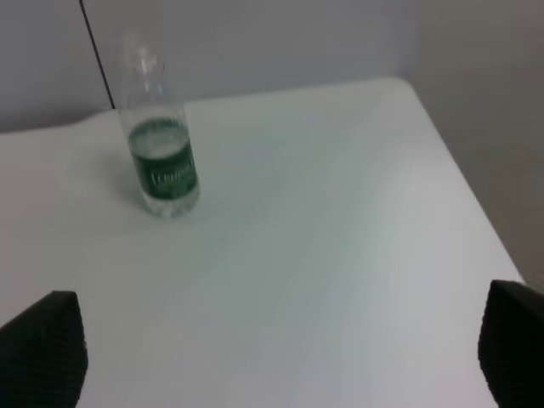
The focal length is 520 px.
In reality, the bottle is 5.6 cm wide.
